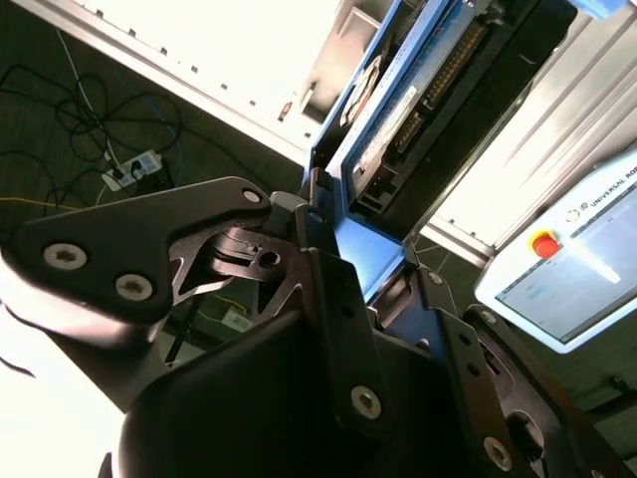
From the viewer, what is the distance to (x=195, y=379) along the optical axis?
63mm

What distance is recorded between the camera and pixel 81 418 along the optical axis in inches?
2.52

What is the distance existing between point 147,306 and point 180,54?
484mm

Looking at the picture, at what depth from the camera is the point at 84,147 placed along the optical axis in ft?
4.585

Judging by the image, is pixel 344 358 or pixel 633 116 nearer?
pixel 344 358

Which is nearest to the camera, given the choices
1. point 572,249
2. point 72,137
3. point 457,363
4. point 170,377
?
point 170,377

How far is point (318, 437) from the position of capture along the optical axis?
63 millimetres

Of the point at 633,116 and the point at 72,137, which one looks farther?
the point at 72,137

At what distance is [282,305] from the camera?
0.098 m

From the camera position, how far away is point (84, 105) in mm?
1326

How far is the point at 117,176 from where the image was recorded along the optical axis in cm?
143.4

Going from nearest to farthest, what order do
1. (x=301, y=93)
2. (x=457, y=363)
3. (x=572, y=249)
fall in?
(x=457, y=363)
(x=301, y=93)
(x=572, y=249)

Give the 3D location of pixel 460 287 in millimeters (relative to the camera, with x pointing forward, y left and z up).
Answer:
(1672, -609, -214)

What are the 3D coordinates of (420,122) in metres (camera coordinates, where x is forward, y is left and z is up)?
(0.125, -0.033, 0.036)

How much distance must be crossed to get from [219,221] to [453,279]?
1675mm

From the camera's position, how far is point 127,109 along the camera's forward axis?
1326mm

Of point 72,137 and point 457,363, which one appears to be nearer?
point 457,363

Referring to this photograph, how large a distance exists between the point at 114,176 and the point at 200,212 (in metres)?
1.534

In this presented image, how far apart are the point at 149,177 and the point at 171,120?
23.3 centimetres

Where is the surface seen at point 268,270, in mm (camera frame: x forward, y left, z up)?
(113, 14, -10)

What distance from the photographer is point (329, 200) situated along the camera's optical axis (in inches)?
5.74

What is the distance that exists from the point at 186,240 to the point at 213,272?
0.068 ft

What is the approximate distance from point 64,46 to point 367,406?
1.562m
